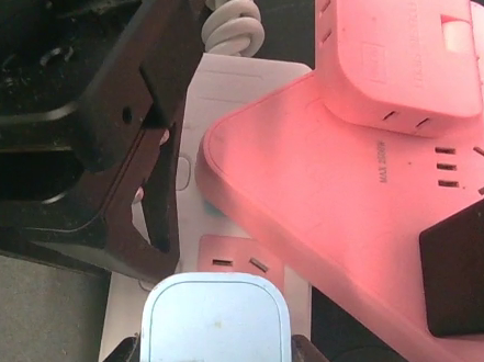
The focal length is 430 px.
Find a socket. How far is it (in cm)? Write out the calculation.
Location: (222, 252)
Edges: (199, 248), (283, 269)
Span in the image = √((283 − 199)² + (269 − 248)²) = 87 px
Actual span ≈ 3.4 cm
Depth = focal length × actual span / span in the image = 430 × 3.4 / 87 = 16.8 cm
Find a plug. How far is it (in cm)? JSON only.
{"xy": [397, 70], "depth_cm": 13.9}
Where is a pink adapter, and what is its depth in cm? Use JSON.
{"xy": [336, 192], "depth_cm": 14.5}
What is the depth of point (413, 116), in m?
0.14
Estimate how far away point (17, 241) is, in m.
0.13
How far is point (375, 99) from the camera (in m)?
0.14
